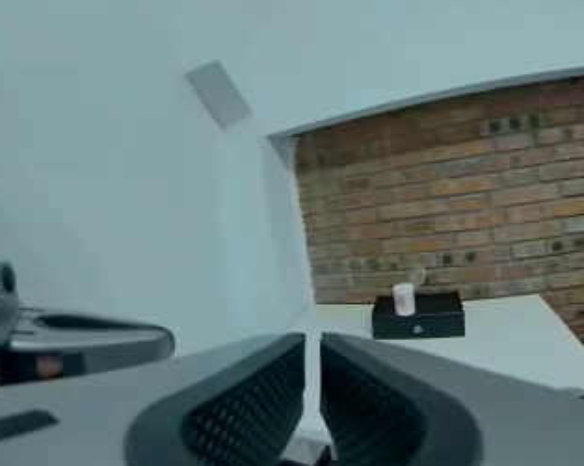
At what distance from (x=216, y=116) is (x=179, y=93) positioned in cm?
15.7

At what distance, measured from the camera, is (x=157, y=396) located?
0.215 feet

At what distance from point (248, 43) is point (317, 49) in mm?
277

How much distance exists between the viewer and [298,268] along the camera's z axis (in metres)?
1.040

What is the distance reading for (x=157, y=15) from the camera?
710 millimetres

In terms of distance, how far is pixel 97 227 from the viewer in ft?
1.916

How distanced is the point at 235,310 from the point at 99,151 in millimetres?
646

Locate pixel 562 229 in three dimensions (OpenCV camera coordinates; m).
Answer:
(0.837, 0.010, 0.656)

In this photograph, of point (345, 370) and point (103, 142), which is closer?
point (345, 370)

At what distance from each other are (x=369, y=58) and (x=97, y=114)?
0.771 metres

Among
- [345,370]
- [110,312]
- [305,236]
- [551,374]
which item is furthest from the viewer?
[305,236]

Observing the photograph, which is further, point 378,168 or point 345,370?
point 378,168

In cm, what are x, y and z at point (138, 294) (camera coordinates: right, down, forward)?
(-38.3, 15.8, 66.4)

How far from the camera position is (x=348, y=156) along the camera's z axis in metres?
0.965

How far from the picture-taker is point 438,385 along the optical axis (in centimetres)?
6.7

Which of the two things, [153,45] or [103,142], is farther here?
[153,45]

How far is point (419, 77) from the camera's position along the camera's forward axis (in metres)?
0.681

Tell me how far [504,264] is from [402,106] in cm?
62.7

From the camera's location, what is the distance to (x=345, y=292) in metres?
1.034

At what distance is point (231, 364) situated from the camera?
85 millimetres

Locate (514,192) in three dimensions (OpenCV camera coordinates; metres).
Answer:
(0.693, -0.115, 0.720)

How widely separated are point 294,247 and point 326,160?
0.345m

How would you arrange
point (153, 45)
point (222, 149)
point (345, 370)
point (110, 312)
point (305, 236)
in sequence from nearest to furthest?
point (345, 370) < point (110, 312) < point (153, 45) < point (222, 149) < point (305, 236)
